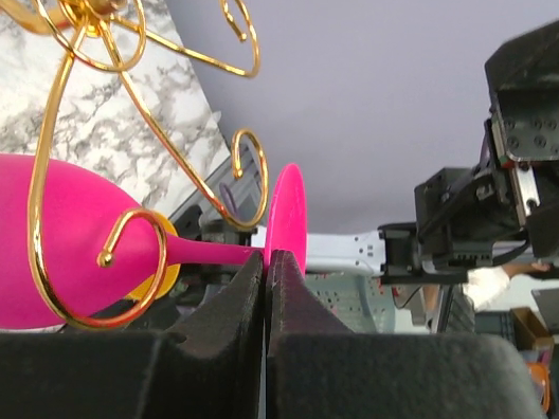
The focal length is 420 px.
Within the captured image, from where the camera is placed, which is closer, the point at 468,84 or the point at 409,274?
the point at 409,274

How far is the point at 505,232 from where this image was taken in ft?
0.960

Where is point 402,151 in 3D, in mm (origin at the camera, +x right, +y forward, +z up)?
(224, 745, 104)

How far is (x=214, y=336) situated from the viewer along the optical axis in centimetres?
7.4

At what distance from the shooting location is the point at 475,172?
0.921 ft

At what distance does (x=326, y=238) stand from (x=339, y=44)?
0.326 metres

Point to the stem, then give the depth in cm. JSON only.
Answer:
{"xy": [211, 253], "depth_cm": 15.8}

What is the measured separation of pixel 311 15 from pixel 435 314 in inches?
21.14

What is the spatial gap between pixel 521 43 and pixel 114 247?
0.201m

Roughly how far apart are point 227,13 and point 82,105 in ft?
1.180

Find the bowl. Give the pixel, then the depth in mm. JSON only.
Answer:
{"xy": [0, 255], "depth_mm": 128}

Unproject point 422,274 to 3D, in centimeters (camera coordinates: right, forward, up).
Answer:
(20.0, 57.4, -9.1)

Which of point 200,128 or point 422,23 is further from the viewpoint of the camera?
point 200,128

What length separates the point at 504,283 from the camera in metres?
1.422

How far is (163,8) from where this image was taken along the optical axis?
688 mm

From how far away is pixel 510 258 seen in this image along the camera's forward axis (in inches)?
13.56

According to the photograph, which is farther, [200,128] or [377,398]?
[200,128]

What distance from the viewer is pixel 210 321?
8.4cm

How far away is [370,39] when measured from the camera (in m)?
0.654
